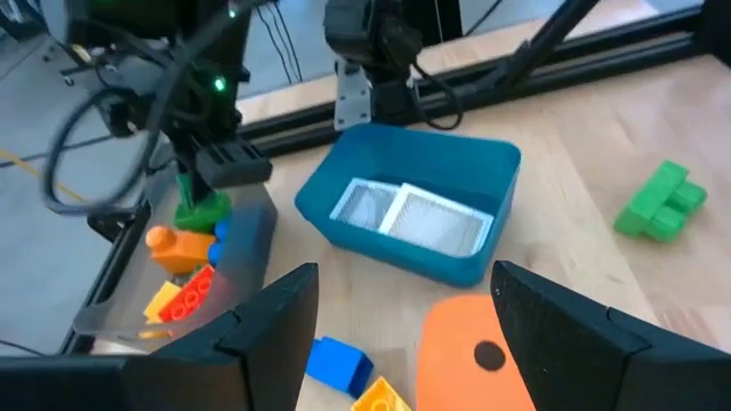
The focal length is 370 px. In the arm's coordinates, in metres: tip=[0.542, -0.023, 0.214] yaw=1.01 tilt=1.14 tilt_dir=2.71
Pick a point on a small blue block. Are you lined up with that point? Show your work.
Small blue block: at (337, 364)
Where the gripper would land if it went straight down: below the image
Offset right in the image ≈ -0.086 m
Offset up in the image ≈ 0.049 m
Image right, in the arm's axes = (cos(yaw), sin(yaw)) = (cos(1.01), sin(1.01)) = (0.532, 0.847)
Image up, in the arm's axes = (-sin(yaw), cos(yaw)) = (-0.847, 0.532)
Move = offset right · image right + offset up · image up = -0.086 · (0.532, 0.847) + 0.049 · (-0.847, 0.532) = (-0.087, -0.047) m
Goal = tip + move = (0.542, -0.023) + (-0.087, -0.047) = (0.455, -0.070) m
Distance to move = √((-0.087)² + (-0.047)²) = 0.099 m
Lined up (within 0.02 m)? 0.099 ≥ 0.02, so no
